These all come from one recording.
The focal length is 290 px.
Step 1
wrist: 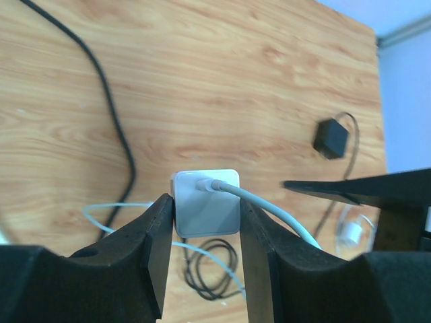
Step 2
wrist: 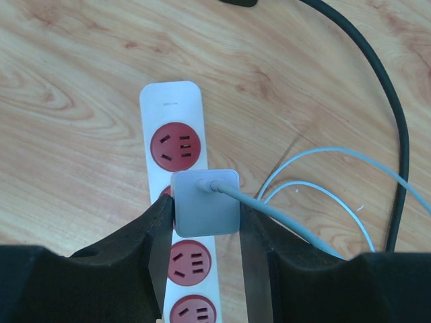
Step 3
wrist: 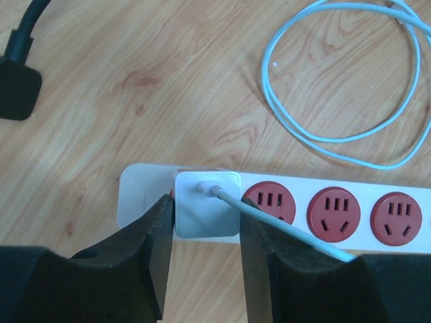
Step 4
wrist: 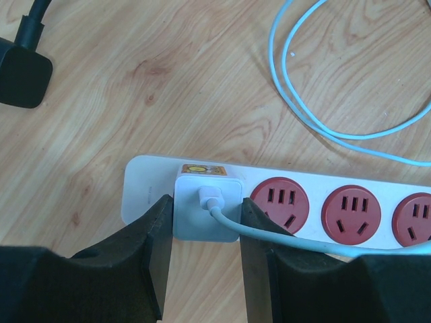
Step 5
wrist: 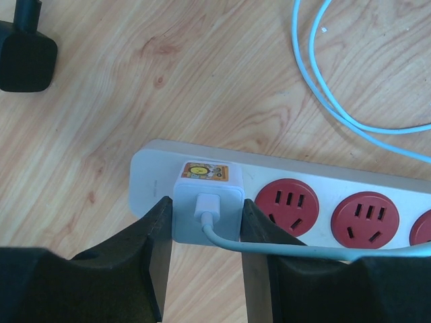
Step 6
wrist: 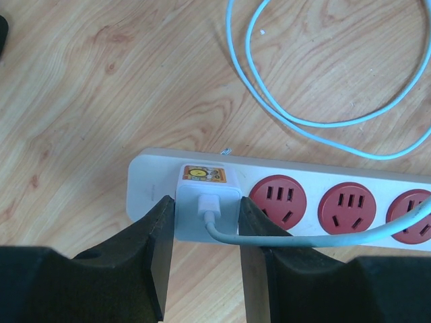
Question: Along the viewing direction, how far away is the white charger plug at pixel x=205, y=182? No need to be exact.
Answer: 5 inches

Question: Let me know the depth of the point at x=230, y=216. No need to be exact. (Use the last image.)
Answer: 5 inches

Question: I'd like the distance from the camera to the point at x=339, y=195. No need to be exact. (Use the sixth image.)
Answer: 7 inches

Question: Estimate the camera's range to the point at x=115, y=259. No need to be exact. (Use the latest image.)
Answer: 3 inches

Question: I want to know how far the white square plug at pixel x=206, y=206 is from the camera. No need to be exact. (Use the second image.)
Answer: 5 inches

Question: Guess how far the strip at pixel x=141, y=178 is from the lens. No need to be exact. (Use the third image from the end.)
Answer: 7 inches

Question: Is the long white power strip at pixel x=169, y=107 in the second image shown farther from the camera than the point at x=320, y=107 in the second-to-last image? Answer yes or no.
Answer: yes

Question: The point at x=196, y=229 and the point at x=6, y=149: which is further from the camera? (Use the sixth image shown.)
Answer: the point at x=6, y=149

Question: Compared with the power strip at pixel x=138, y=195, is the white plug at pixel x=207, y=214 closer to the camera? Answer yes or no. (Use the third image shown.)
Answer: yes

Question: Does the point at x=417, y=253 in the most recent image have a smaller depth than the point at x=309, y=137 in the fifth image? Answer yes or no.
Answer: no

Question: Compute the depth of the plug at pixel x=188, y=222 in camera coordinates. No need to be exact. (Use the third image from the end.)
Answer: 5 inches

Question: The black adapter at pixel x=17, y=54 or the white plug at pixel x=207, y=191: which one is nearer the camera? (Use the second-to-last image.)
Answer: the white plug

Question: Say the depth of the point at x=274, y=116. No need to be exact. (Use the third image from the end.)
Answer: 8 inches

